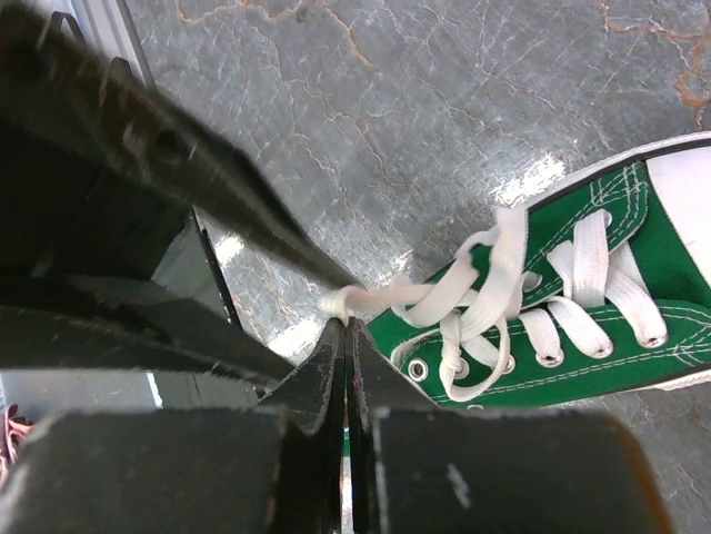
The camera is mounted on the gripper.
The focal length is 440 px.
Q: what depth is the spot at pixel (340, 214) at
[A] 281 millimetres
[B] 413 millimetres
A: A
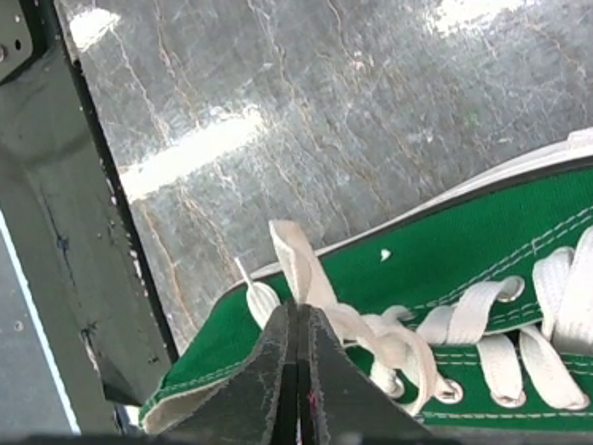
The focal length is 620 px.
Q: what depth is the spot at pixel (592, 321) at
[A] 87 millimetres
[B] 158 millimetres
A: B
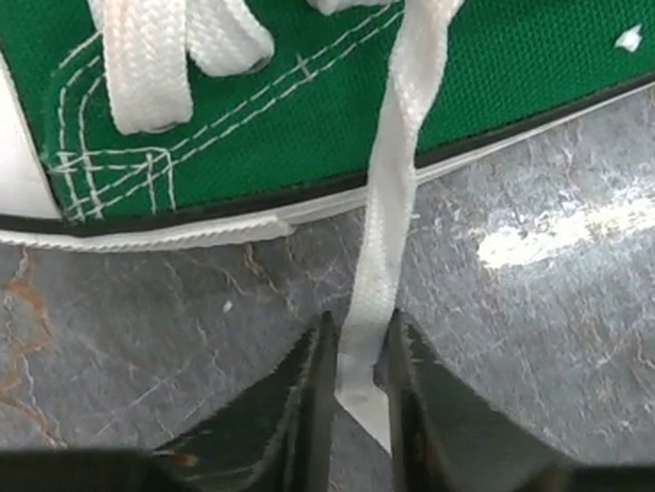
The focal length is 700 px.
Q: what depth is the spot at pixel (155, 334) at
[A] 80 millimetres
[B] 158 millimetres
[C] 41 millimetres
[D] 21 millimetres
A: B
